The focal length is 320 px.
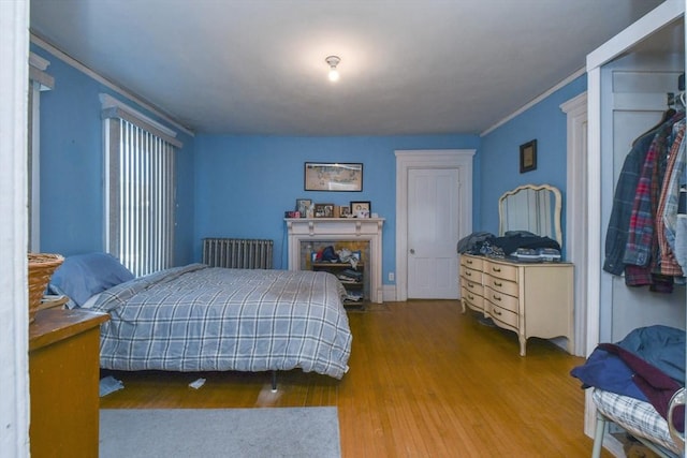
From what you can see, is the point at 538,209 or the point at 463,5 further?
the point at 538,209

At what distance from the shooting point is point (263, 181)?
15.2ft

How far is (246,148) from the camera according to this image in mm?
4621

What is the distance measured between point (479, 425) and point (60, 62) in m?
3.69

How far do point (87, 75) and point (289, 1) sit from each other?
1.93m

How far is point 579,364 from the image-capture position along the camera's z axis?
2.60m

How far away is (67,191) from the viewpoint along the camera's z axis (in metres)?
2.41

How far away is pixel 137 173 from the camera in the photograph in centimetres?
320

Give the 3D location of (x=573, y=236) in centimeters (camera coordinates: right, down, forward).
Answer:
(200, 7, 282)

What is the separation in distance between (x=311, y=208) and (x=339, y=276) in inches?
40.3

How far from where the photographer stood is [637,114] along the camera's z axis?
1.61 m

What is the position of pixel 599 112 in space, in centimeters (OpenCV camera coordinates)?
(126, -58, 160)

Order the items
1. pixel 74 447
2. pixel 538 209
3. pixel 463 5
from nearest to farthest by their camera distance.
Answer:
pixel 74 447, pixel 463 5, pixel 538 209

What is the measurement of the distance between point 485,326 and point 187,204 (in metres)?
4.00

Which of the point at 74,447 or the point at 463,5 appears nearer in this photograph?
the point at 74,447

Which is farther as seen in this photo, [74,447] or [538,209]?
[538,209]

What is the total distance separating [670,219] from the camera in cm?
134

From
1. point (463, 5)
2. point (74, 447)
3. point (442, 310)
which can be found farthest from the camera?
point (442, 310)

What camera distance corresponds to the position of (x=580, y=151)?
2746 millimetres

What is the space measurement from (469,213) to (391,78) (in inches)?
99.3

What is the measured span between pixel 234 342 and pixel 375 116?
2.84 m

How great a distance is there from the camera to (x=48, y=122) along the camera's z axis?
2260 mm

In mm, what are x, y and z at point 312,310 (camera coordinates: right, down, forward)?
(-199, 529, 2105)
